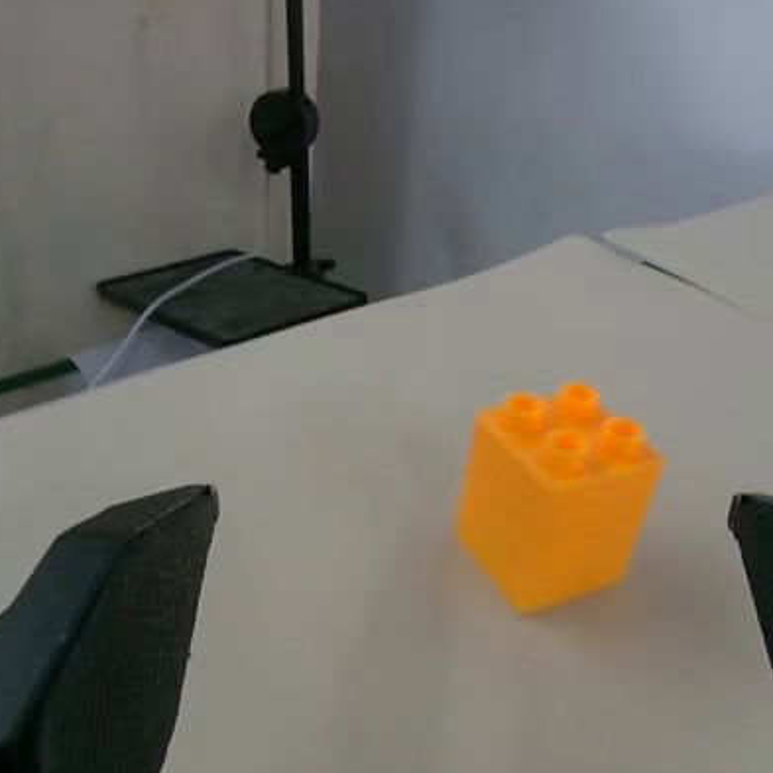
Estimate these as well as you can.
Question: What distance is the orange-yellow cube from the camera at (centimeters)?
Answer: 18.0 cm

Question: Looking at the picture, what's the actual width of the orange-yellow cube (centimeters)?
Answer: 4.6 cm

